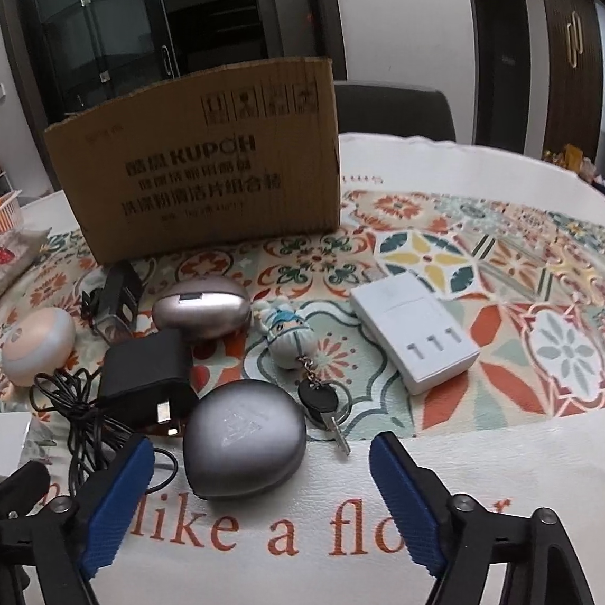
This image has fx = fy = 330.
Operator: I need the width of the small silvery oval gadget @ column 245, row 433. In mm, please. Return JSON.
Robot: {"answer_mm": 52}
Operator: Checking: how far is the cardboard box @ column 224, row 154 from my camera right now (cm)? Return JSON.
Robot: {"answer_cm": 20.6}
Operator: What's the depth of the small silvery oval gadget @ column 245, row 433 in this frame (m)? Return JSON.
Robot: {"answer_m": 0.130}
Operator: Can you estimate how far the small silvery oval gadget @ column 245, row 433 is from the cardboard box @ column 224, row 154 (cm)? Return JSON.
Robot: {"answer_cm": 19.3}
